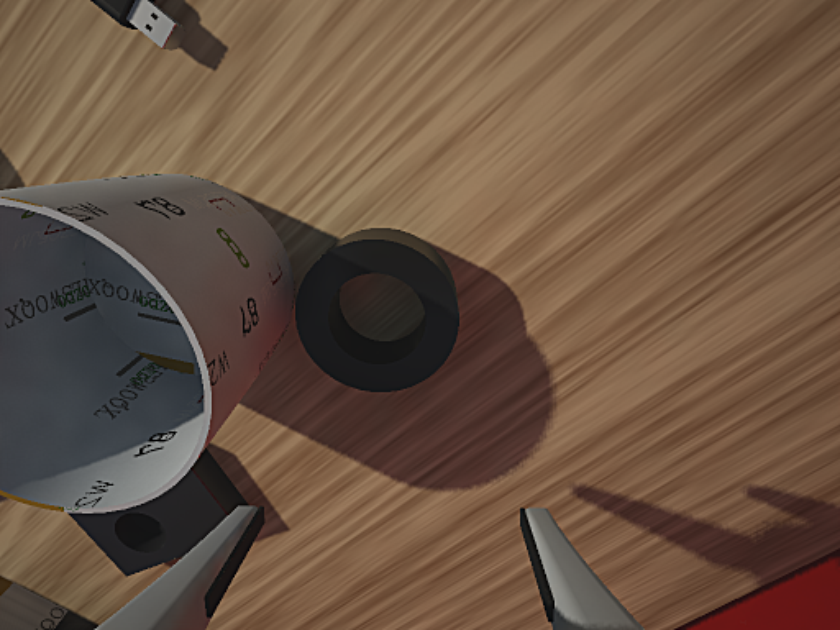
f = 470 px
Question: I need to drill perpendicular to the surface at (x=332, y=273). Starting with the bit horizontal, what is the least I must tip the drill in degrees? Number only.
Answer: 90

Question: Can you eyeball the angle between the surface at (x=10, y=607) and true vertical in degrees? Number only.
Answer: 0

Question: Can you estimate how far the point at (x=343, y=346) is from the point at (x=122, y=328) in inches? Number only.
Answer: 3.4

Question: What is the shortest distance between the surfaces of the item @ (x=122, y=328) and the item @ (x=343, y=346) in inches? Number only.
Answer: 0.2

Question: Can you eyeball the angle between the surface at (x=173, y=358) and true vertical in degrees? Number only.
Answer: 90

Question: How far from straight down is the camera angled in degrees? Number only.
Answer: 21

